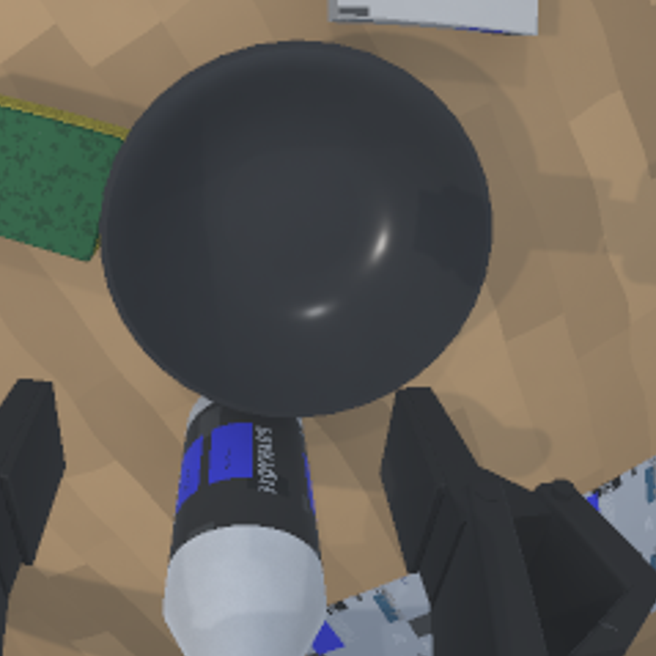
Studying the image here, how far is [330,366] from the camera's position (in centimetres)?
28.1

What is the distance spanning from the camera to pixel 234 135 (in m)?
0.254

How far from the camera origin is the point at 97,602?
14.94 inches

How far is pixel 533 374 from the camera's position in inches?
13.30

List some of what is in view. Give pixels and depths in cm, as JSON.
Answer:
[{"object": "bowl", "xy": [295, 229], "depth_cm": 28.0}, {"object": "sponge", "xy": [17, 168], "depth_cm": 22.0}, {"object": "bottle", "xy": [245, 553], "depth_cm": 20.5}]

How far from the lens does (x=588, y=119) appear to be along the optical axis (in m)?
0.278

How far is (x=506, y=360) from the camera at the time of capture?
0.331 m

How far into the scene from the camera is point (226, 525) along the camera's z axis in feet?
0.714

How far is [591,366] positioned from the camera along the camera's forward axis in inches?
13.43
